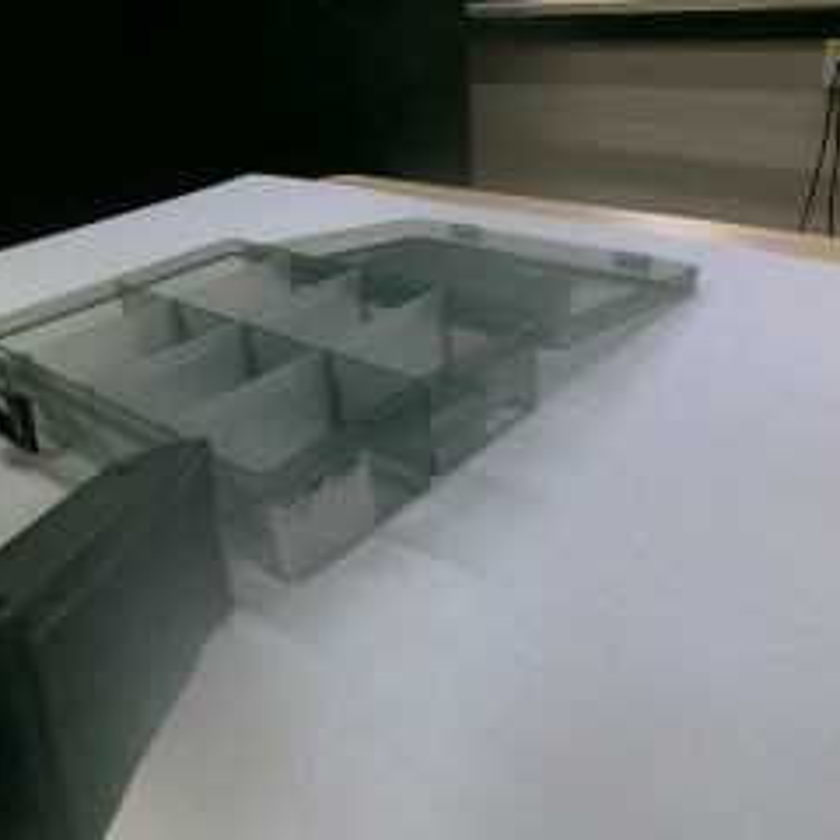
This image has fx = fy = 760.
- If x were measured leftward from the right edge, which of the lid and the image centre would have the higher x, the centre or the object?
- the centre
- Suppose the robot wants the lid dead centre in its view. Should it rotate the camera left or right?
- right
